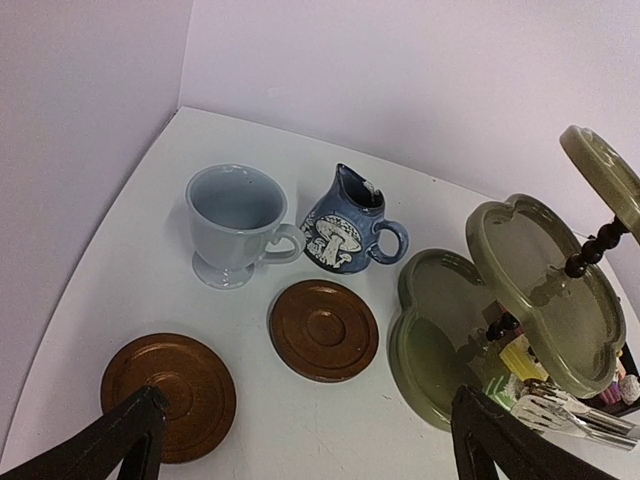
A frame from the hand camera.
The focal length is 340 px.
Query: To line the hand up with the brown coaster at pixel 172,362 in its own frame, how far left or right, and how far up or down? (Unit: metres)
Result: You'd move 0.113 metres left and 0.116 metres down.
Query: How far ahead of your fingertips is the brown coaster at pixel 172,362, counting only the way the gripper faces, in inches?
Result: Roughly 4.8 inches ahead of the tips.
